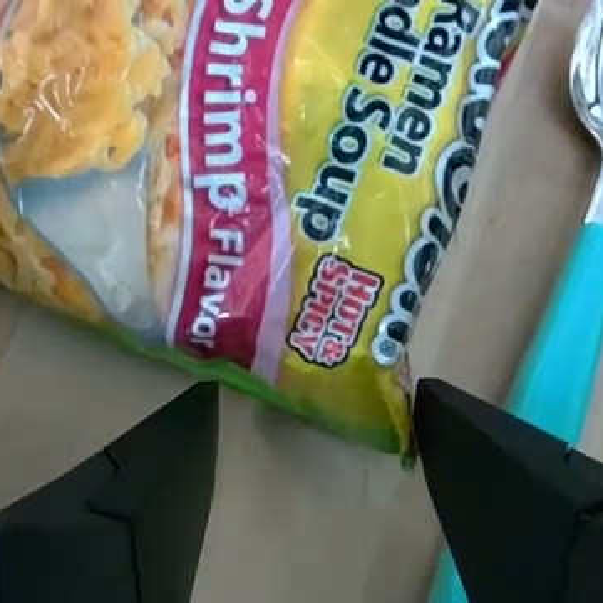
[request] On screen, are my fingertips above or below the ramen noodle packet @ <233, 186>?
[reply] Below
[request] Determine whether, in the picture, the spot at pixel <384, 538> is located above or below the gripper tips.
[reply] Below
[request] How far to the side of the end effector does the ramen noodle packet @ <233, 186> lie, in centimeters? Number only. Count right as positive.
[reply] -1.6
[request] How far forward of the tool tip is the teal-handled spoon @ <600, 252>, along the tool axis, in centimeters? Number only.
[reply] 2.3
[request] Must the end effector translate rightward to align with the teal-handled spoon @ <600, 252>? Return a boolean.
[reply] True
